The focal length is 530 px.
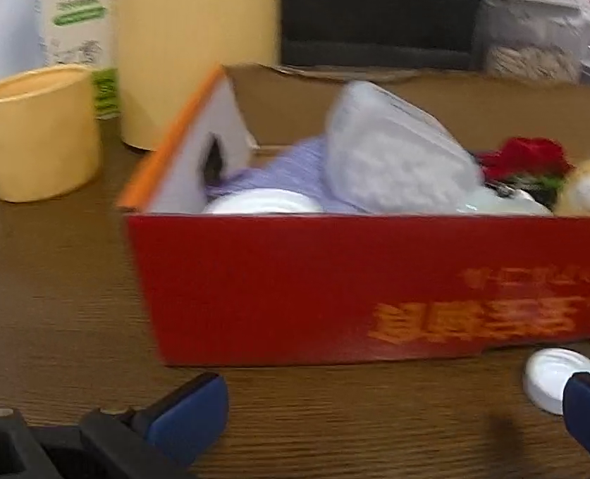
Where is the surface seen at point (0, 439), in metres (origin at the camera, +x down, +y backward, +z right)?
(0.036, -0.082, -0.057)

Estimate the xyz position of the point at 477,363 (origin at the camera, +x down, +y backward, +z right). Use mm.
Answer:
(52, -203, 74)

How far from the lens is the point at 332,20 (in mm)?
486

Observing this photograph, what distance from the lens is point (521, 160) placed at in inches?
10.85

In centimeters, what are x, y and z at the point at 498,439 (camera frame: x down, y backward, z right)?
(7.3, -16.9, 7.1)

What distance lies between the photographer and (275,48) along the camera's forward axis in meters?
0.418

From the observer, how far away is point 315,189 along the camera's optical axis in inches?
9.34

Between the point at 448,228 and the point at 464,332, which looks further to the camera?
the point at 464,332

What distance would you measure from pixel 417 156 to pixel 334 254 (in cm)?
7.8

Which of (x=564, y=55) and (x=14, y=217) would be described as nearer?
(x=14, y=217)

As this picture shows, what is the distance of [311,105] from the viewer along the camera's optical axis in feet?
1.243

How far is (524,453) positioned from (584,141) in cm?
31.6

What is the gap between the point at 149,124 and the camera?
0.399 m

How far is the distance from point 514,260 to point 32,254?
0.859 ft

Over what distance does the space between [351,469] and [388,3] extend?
43.9 cm

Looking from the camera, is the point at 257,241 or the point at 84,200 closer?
the point at 257,241

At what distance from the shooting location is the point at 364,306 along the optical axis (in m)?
0.188

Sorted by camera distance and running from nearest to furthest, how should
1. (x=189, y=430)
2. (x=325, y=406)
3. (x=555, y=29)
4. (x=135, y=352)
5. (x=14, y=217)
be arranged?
(x=189, y=430), (x=325, y=406), (x=135, y=352), (x=14, y=217), (x=555, y=29)

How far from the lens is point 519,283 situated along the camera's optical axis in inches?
7.18

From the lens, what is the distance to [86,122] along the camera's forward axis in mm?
356

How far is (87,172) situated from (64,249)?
0.097 m

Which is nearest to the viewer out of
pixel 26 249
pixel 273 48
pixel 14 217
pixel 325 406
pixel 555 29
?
pixel 325 406

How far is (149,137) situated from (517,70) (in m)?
0.355
